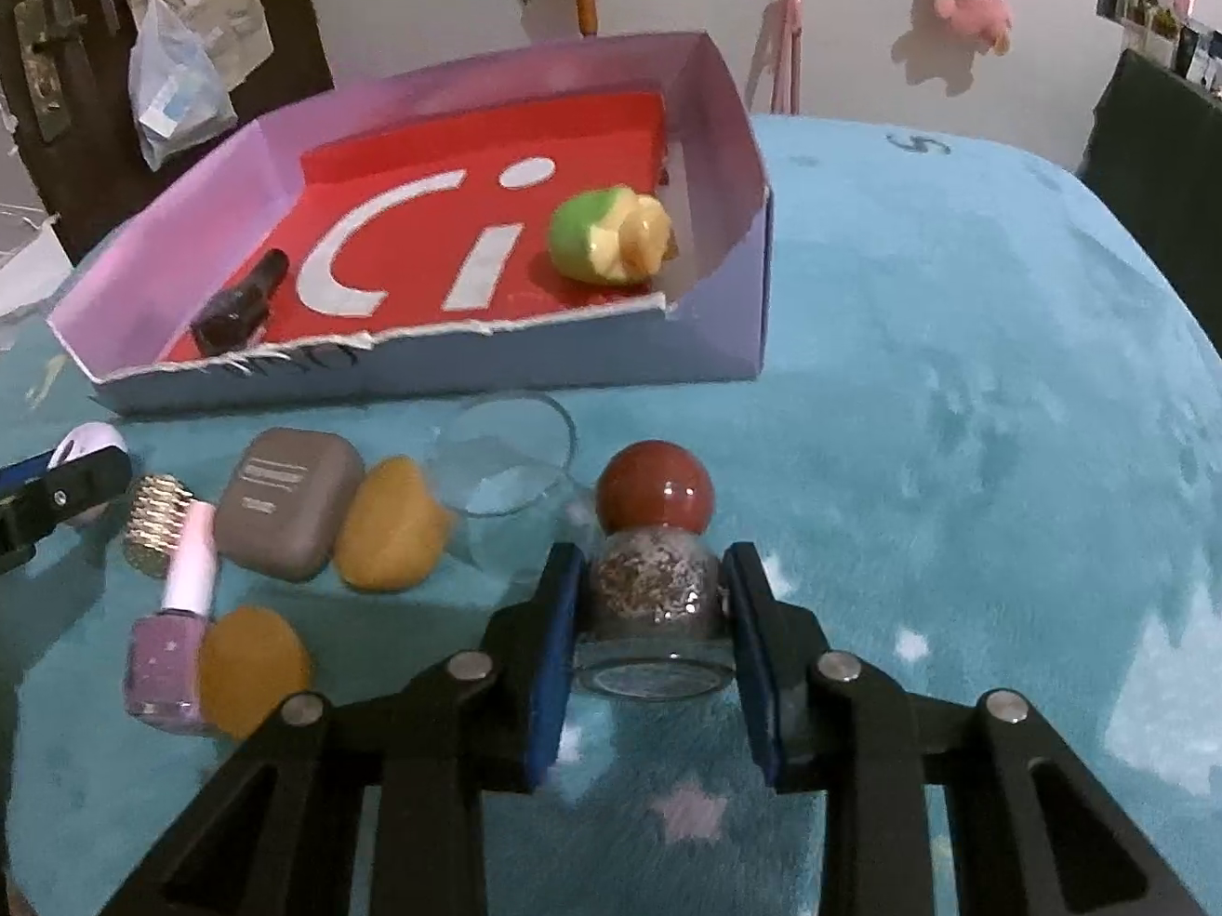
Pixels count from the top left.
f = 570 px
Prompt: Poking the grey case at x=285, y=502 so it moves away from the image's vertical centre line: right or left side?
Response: right

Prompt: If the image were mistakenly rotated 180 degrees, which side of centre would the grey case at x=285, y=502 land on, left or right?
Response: right

